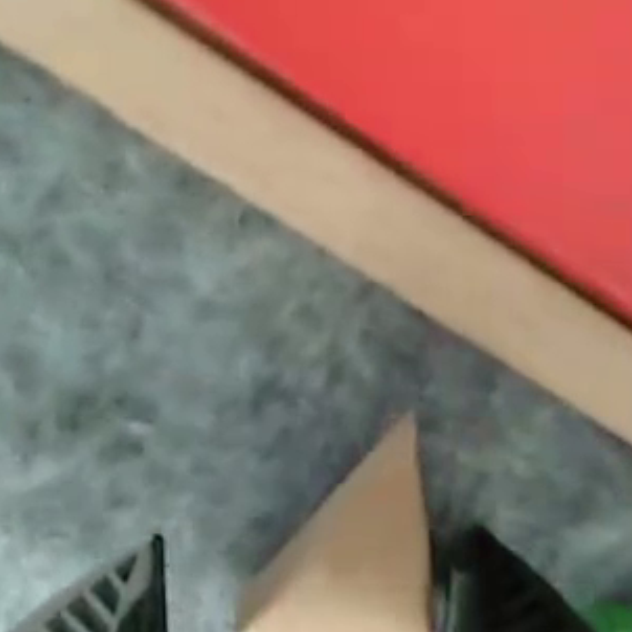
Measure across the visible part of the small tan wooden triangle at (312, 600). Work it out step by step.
True span ≈ 2.5 cm
Edge pixels: (243, 607), (430, 589)
Apparent span = √((430 - 243)² + (607 - 589)²) = 188 px
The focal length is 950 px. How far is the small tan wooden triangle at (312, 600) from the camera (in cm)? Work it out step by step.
Depth = focal length × true span / apparent span = 950 × 2.5 / 188 = 12.6 cm
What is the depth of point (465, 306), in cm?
10.9
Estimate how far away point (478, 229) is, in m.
0.108
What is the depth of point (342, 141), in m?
0.104
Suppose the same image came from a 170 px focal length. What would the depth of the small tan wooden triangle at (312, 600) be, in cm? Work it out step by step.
Depth = focal length × true span / apparent span = 170 × 2.5 / 188 = 2.3 cm
